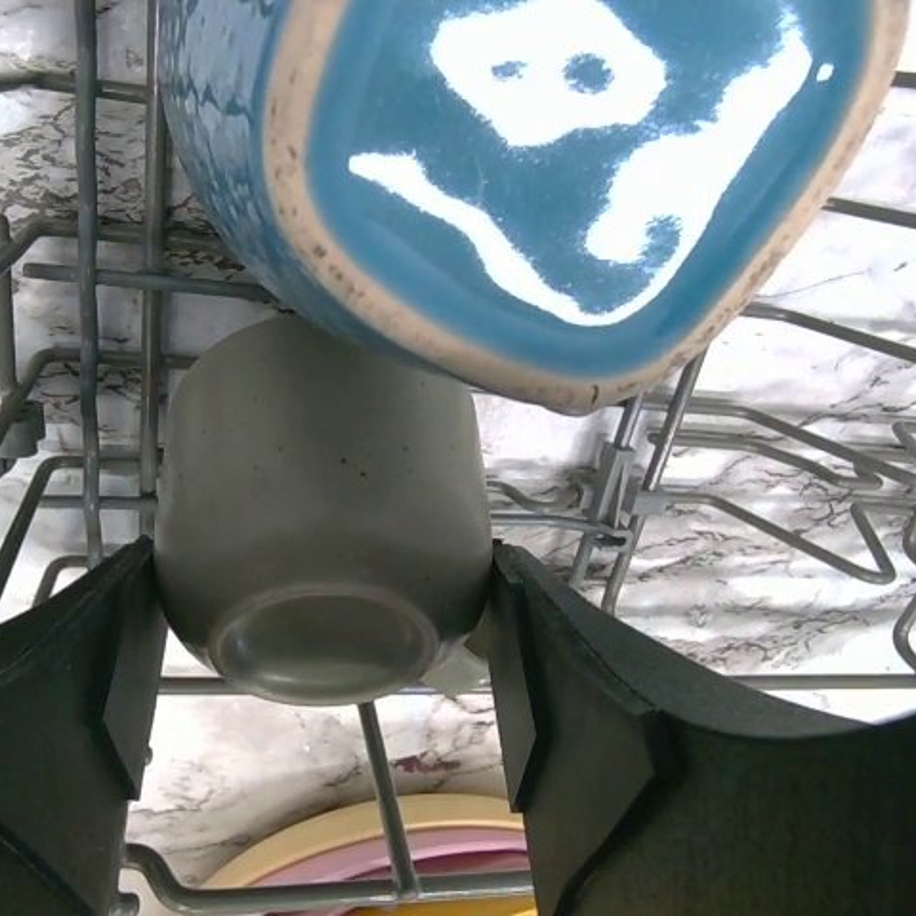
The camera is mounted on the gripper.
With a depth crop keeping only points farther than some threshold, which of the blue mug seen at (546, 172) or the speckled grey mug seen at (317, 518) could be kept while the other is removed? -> The speckled grey mug
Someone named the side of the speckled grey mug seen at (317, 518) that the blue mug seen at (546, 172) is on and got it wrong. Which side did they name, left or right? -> Left
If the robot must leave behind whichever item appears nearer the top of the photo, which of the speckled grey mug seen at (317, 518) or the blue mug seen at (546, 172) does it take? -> The speckled grey mug
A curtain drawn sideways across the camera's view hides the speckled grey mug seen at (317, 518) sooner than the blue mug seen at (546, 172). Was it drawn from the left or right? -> Left
